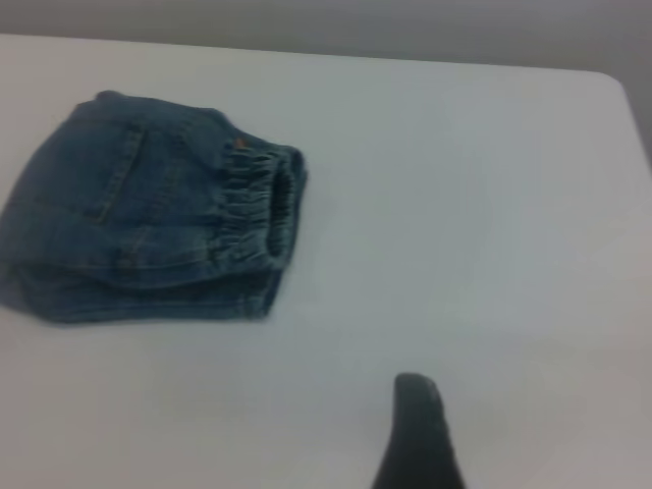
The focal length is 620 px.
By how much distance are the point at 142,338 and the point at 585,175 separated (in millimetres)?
454

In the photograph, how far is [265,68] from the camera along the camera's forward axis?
0.728 metres

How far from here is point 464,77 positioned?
0.722 m

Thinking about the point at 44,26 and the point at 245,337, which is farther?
the point at 44,26

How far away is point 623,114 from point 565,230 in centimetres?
19.8

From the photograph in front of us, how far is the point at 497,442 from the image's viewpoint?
1.499ft

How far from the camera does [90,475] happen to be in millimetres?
427

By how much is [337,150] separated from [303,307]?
7.82 inches

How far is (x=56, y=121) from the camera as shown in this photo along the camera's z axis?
66.3cm

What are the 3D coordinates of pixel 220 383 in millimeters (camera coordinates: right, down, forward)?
(-77, 101, 473)

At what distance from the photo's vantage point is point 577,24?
777 mm

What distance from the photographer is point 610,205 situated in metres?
0.606

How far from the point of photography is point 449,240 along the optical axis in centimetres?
57.3

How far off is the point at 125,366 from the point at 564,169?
46.0cm

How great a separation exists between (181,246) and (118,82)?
283 millimetres

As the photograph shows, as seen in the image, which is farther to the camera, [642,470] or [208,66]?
[208,66]

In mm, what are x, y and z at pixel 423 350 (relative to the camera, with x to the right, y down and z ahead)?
(83, 81, 502)

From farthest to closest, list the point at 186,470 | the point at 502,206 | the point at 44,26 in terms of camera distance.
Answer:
1. the point at 44,26
2. the point at 502,206
3. the point at 186,470

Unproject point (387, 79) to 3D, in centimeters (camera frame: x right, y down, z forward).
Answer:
(7.7, -19.8, 71.8)

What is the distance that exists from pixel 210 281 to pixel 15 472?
19.4 centimetres

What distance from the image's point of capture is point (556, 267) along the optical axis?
557 mm

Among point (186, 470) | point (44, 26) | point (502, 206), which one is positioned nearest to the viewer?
point (186, 470)

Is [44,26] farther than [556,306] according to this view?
Yes
